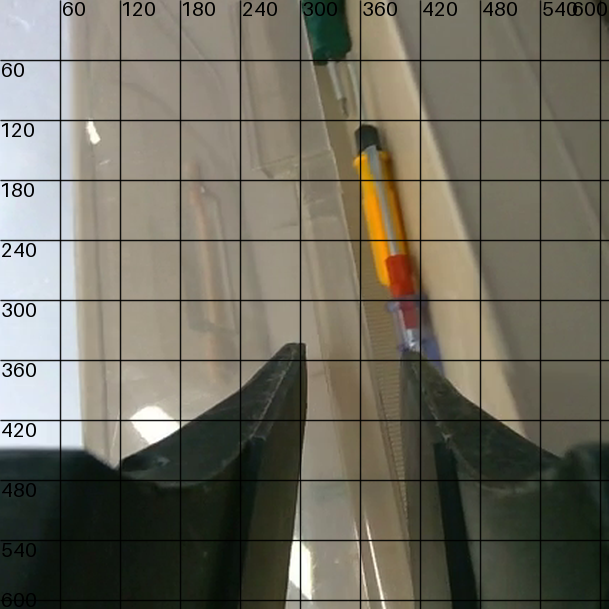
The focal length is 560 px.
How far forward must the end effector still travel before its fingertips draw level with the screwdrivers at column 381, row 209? 138 mm.
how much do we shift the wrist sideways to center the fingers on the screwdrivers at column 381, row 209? Right by 13 mm.
